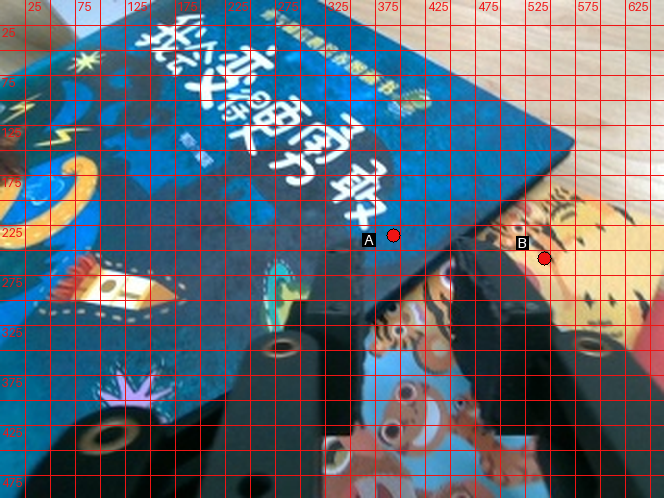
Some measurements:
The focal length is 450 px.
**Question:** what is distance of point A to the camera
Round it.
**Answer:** 13 centimeters

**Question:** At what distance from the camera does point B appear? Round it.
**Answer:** 12 centimeters

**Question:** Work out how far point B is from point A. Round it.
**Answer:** 4 centimeters

